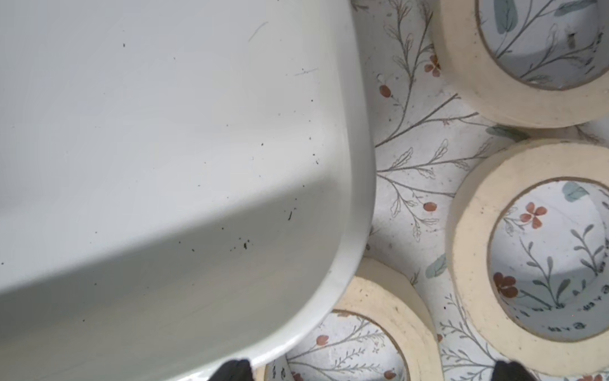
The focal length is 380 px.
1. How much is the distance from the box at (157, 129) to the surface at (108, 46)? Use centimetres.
5.7
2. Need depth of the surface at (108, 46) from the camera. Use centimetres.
26.0
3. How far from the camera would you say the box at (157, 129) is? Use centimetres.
25.9
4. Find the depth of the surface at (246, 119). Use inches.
9.6
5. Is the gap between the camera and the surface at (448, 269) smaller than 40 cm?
Yep
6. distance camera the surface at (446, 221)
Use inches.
8.8
